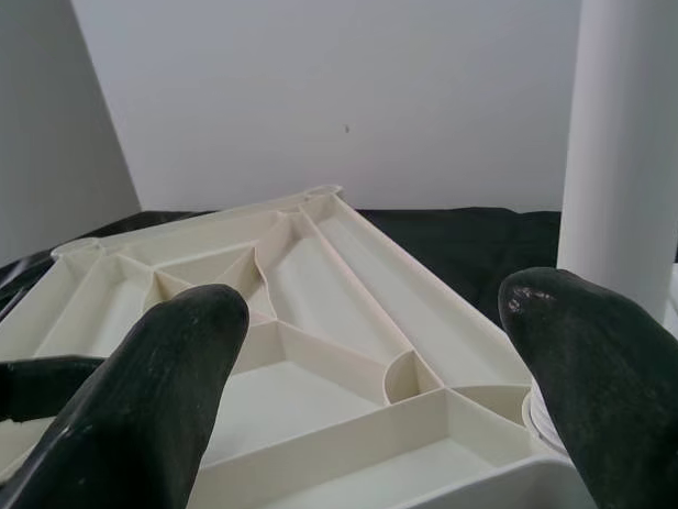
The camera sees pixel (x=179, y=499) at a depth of 6.4 cm.
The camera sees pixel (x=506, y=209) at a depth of 56.2 cm.
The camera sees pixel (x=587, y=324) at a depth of 7.2 cm.
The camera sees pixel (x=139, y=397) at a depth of 6.0 cm.
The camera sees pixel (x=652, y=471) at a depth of 5.9 cm.
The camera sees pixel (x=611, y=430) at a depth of 6.5 cm.
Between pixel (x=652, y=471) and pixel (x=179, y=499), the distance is 6.6 cm.
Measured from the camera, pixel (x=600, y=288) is 7.9 cm away.
